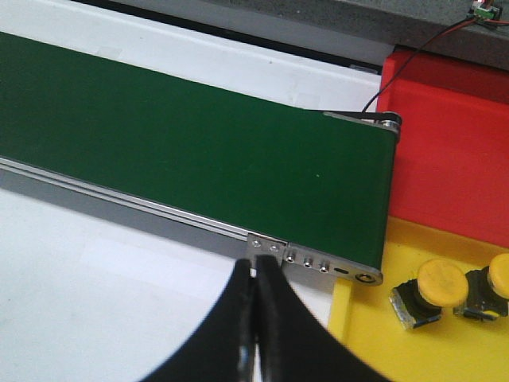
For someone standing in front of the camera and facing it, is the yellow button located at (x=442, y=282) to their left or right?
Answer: left
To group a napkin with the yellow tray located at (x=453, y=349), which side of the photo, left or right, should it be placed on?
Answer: right
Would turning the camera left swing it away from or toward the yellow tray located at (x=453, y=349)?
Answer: away from
